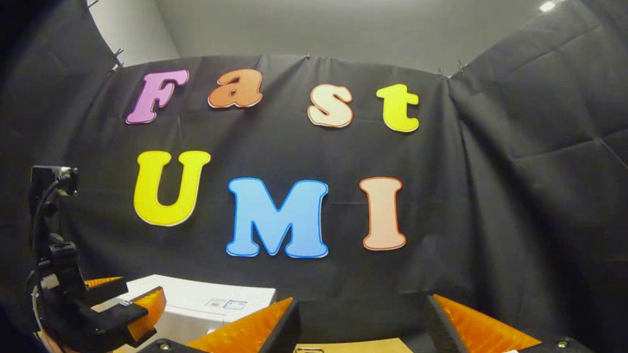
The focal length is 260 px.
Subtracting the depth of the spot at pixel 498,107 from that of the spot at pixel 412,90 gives 14.2 in.
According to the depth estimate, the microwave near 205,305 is 18.0 in from the camera.
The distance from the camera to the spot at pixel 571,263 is 14.5 in.
